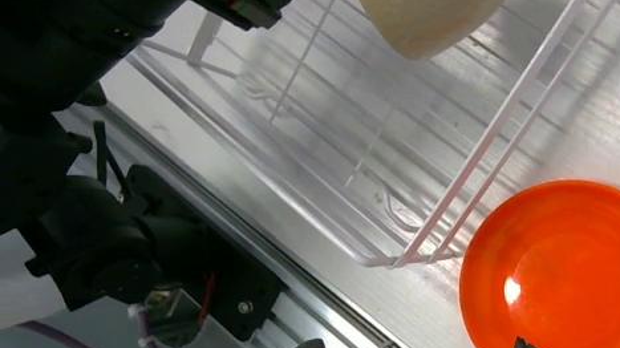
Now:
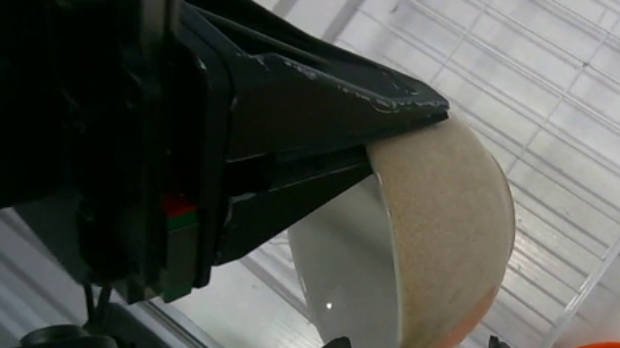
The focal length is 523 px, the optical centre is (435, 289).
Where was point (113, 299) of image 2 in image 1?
[141, 161]
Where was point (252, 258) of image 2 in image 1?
[246, 115]
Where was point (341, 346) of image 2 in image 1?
on the gripper
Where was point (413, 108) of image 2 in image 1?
out of view
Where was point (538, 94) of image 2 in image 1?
out of view
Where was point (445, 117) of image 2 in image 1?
out of view
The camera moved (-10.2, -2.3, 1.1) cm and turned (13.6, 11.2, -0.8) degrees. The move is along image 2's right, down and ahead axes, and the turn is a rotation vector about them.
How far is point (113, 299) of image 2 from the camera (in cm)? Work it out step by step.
In image 1: (141, 161)
Lens distortion: small
Corrected for the turn = (141, 161) rotated by (-13.6, -11.2, 0.8) degrees = (2, 274)
Parallax in x = 2 - 113 = -111 px
Pixels from centre = 2 - 435 = -433 px
Depth = (focal length * move right - pixels from centre * move ahead) / parallax = (523 * (-10.2) - (-433) * 1.1) / (-111) = (-5334.6 - (-476.3)) / (-111) = -4858.3 / (-111) = 43.8 cm
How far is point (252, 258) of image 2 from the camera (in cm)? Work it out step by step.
In image 1: (246, 115)
Lens distortion: small
Corrected for the turn = (246, 115) rotated by (-13.6, -11.2, 0.8) degrees = (135, 232)
Parallax in x = 135 - 252 = -117 px
Pixels from centre = 135 - 435 = -300 px
Depth = (focal length * move right - pixels from centre * move ahead) / parallax = (523 * (-10.2) - (-300) * 1.1) / (-117) = (-5334.6 - (-330)) / (-117) = -5004.6 / (-117) = 42.8 cm
